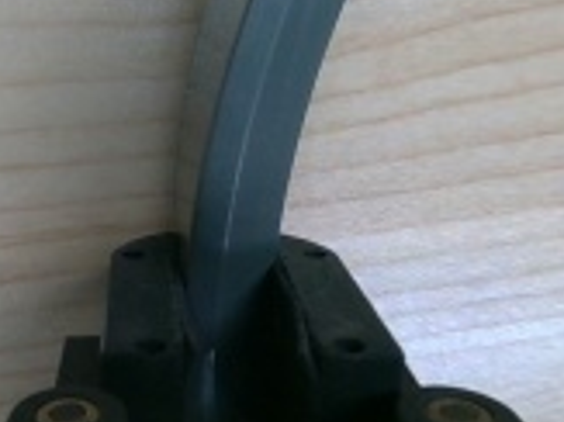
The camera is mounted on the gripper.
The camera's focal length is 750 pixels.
Question: is the camera less than 4 inches away from the spot at x=472, y=25
Reply YES or NO.
Answer: NO

Question: What's the camera depth reading for the spot at x=392, y=368?
Answer: Its depth is about 3.0 inches.

Question: Is the spot at x=261, y=292 less than 1.5 inches away from where the picture was taken? Reply YES or NO.
Answer: NO

Question: Estimate the camera's range to the spot at x=46, y=288.
Answer: About 4.3 inches from the camera.

Question: depth of the spot at x=29, y=122
Answer: About 4.2 inches.

Question: Quick one: depth of the spot at x=562, y=257?
Answer: 5.6 inches or so.

